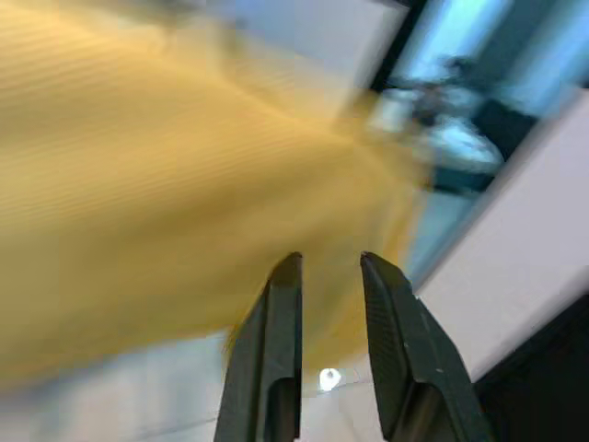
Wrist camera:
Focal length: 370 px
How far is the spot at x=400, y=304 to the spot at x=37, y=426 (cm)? 103.6
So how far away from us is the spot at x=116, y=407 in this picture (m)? 0.837
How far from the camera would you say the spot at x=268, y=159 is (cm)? 9.1
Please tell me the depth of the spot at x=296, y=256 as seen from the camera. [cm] 9.0
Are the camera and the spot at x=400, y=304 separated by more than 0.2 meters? no
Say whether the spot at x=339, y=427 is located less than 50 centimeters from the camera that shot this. no
